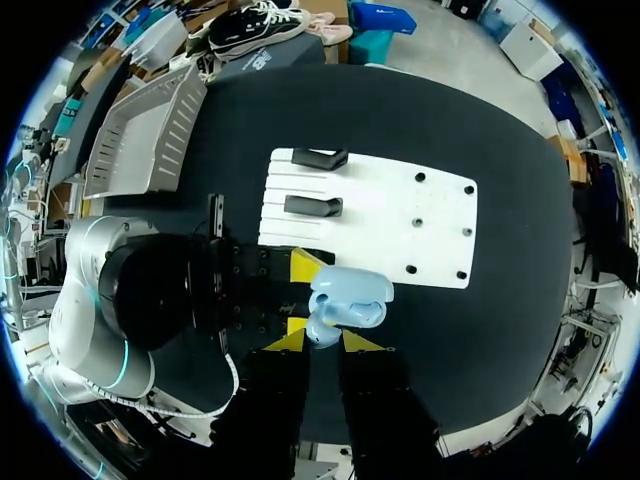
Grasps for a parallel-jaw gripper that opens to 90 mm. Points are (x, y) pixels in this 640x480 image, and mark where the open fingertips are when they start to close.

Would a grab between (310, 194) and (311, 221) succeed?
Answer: Yes

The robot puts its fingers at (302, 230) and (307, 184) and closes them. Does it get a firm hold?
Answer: Yes

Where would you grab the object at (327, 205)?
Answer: [[282, 203], [349, 211]]

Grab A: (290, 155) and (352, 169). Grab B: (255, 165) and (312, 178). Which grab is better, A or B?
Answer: A

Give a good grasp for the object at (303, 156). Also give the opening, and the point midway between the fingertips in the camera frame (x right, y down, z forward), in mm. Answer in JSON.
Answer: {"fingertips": [[318, 178], [322, 148]], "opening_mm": 42, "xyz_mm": [-5, -111, 250]}

